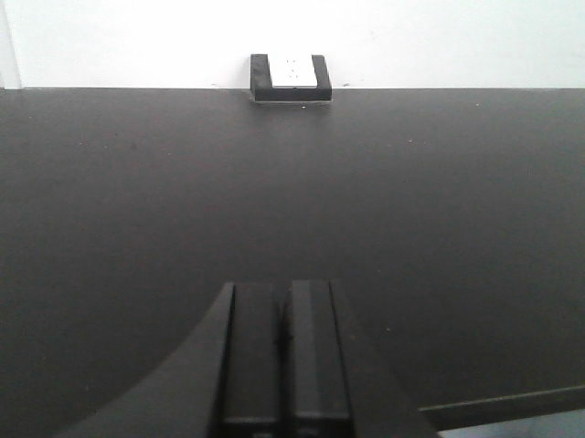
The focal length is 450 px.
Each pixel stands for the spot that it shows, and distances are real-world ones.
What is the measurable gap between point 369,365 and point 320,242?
1.136ft

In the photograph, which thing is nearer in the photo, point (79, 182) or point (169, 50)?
point (79, 182)

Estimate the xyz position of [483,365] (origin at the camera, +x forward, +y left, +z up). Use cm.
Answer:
(31.0, -13.7, -11.2)

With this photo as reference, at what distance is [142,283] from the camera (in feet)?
1.197

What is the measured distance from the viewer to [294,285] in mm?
110

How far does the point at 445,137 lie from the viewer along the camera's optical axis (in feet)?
2.331

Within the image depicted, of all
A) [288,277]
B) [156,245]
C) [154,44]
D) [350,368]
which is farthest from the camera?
[154,44]

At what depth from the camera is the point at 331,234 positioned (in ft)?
1.456

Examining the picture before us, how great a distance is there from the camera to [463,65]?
96.4cm

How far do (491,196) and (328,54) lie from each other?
0.487 meters

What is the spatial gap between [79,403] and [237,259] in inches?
6.65

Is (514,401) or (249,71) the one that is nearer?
(514,401)

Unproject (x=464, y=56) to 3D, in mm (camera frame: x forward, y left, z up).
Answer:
(953, -381, 304)

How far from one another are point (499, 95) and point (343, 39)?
35.3cm

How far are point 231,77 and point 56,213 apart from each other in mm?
517

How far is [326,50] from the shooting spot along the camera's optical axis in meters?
0.896

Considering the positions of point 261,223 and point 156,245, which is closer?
point 156,245

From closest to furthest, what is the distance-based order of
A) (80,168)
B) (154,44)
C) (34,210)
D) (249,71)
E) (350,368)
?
1. (350,368)
2. (34,210)
3. (80,168)
4. (154,44)
5. (249,71)

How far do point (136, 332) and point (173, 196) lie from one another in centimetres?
20.4

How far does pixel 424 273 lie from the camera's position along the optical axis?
396 mm

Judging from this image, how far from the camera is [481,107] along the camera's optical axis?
86.2cm

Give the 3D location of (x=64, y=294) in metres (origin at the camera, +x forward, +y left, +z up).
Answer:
(0.349, 0.167, -0.071)

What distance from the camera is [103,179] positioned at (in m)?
0.525
